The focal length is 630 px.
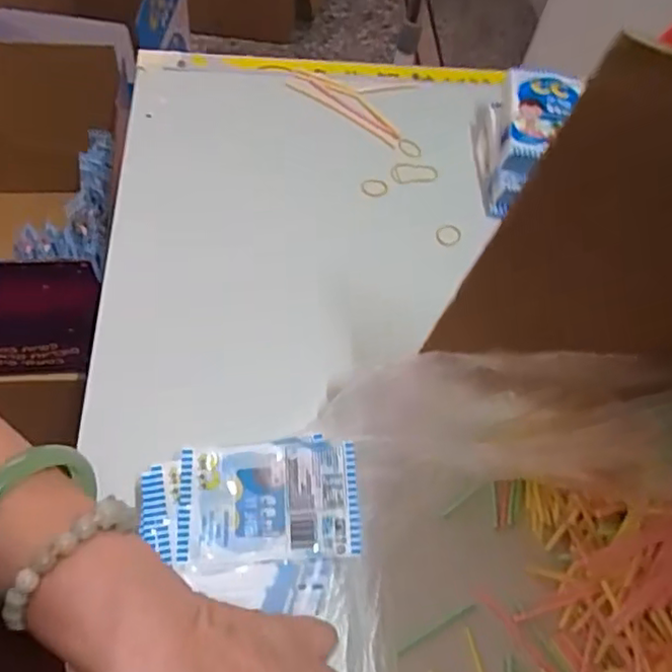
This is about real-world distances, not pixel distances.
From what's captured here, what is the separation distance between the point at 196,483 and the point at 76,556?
11.1 cm

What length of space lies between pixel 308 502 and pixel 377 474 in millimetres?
46

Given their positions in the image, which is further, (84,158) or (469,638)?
(84,158)

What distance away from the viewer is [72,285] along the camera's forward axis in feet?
1.755

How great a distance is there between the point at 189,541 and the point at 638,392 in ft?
0.861

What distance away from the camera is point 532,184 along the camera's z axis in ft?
0.923

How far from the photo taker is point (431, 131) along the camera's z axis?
0.589 meters

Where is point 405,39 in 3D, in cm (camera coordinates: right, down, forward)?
(12.4, -52.7, 111.2)

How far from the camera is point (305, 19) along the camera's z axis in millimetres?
1809

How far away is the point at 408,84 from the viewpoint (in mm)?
623

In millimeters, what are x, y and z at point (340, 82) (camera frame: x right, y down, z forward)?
(4, -249, 616)

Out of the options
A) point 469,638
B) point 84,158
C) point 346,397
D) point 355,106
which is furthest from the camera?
point 84,158

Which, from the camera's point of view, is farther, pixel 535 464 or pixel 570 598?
pixel 570 598

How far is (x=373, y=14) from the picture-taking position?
181.4 cm

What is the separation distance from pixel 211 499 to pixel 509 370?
0.616 feet

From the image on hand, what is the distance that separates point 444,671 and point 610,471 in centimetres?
14.9

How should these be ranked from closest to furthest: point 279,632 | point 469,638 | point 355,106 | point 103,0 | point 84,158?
point 279,632, point 469,638, point 355,106, point 84,158, point 103,0

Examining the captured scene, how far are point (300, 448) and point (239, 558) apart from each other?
0.233 ft

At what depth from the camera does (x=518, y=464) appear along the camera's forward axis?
13.62 inches

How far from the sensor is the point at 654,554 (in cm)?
36.1

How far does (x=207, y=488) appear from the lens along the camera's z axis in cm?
37.6

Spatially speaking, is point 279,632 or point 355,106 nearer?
point 279,632

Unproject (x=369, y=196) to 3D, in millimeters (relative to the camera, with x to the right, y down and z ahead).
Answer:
(29, -123, 553)
